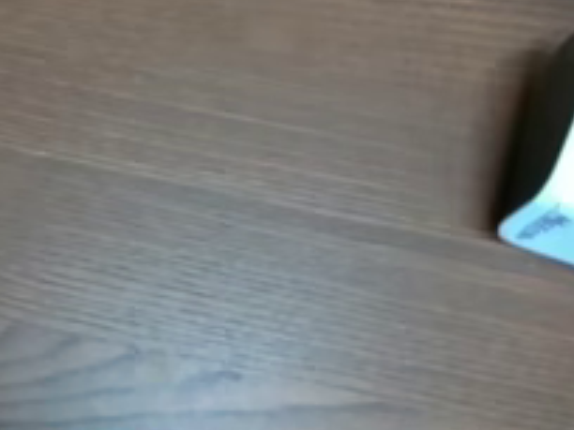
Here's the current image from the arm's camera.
Depth estimate for the spot at (454, 285), please. Reply in plain English.
=> About 52.2 centimetres from the camera.
Can you estimate how far the spot at (299, 21) is from the spot at (83, 184)? Reply in plain English.
=> That's roughly 15.5 centimetres.
Work out how far the spot at (218, 335) is from the camera's viewpoint. Reply in plain English.
=> The camera is 47.4 centimetres from the spot at (218, 335).
From the camera's point of view, is the spot at (83, 184) more than 37 centimetres away? True or false?
=> True.
Checking: how far is the spot at (299, 21) from my camera right now? Reply in plain English.
=> Maybe 53.5 centimetres.
Let me know the depth of the spot at (468, 167). Reply in plain English.
=> Roughly 54.3 centimetres from the viewpoint.
camera to the spot at (158, 136) distance pls
Reply in plain English.
=> Roughly 49.2 centimetres.
